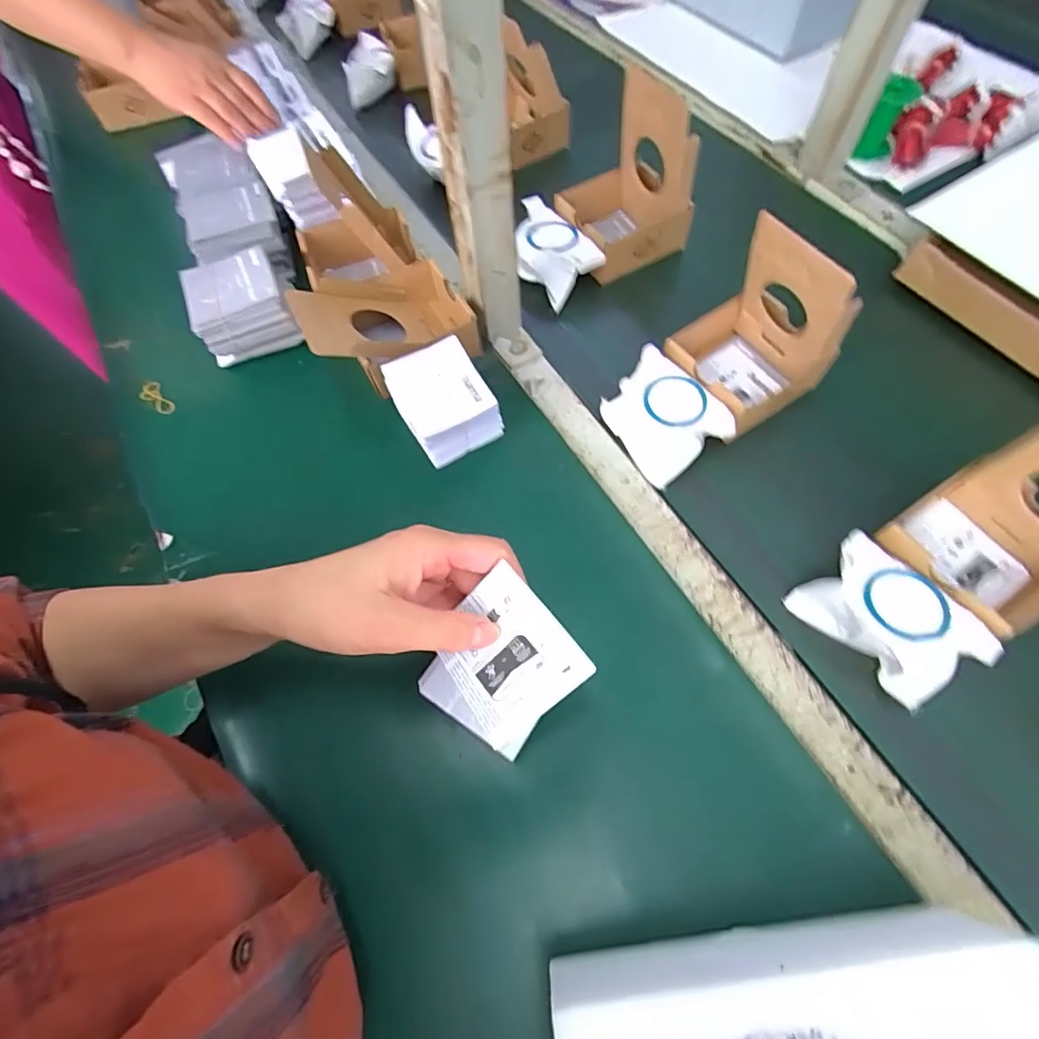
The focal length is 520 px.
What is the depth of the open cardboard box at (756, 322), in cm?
42.8
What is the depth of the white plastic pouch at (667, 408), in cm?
45.7
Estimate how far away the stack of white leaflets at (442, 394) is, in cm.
45.9
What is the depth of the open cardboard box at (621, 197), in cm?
54.4
